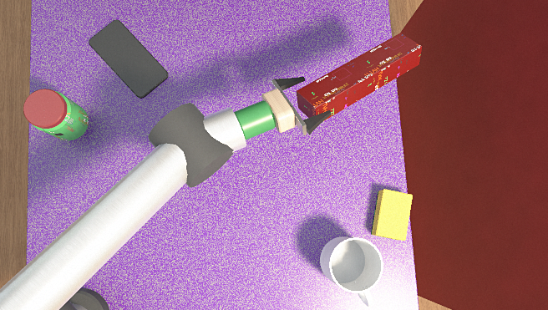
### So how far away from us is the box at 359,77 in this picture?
~626 millimetres

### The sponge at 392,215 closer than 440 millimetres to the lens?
No

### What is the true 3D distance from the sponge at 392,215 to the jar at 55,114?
~611 millimetres

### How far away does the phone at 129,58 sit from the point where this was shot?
~852 millimetres

